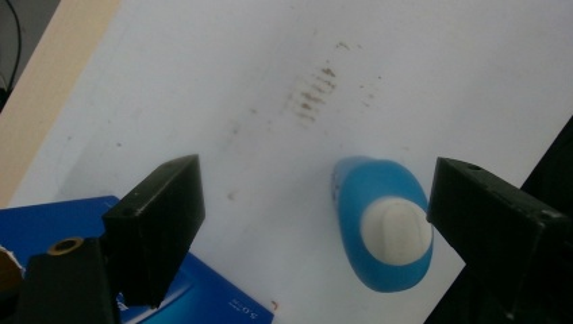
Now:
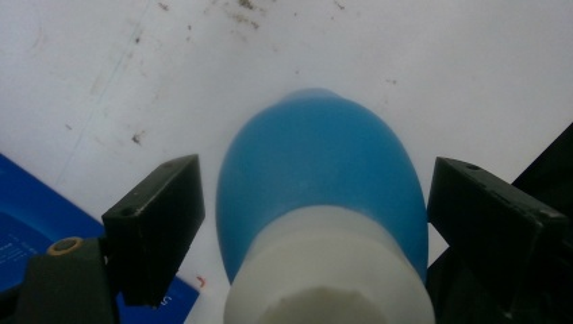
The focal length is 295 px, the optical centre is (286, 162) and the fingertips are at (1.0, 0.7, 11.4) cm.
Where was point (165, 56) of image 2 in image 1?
[253, 140]
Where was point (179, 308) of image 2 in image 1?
[262, 323]
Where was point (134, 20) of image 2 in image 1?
[234, 120]
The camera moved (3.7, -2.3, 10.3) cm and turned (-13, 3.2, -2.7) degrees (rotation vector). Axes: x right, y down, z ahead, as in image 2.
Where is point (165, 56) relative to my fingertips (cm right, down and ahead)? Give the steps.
Same point in image 1: (253, 140)
Lens distortion: small
With the camera's turn undone = (253, 140) rotated by (13, -3.2, 2.7) degrees = (237, 68)
Disparity in x = 237 - 165 = 72 px
Pixels from centre = 237 - 286 = -49 px
Depth = (focal length * move right - pixels from centre * move ahead) / disparity = (295 * 3.7 - (-49) * 10.3) / 72 = (1091.5 - (-504.7)) / 72 = 1596.2 / 72 = 22.2 cm
Right of the camera ≈ -9.2 cm
Down from the camera ≈ -8.1 cm
Offset = (right, down, depth) - fingertips = (-9.2, -8.1, 22.2) - (1.0, 0.7, 11.4) = (-10.2, -8.8, 10.8) cm
Would the fingertips close on that exact spot? no
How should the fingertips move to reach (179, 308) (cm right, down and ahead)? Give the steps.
Same point in image 1: (262, 323)
Lens distortion: small
With the camera's turn undone = (262, 323) rotated by (13, -3.2, 2.7) degrees = (243, 244)
Disparity in x = 243 - 179 = 64 px
Pixels from centre = 243 - 286 = -43 px
Depth = (focal length * move right - pixels from centre * move ahead) / disparity = (295 * 3.7 - (-43) * 10.3) / 64 = (1091.5 - (-442.9)) / 64 = 1534.4 / 64 = 24.0 cm
Right of the camera ≈ -8.8 cm
Down from the camera ≈ 12.1 cm
Offset = (right, down, depth) - fingertips = (-8.8, 12.1, 24.0) - (1.0, 0.7, 11.4) = (-9.8, 11.4, 12.6) cm
Would the fingertips close on that exact spot? no
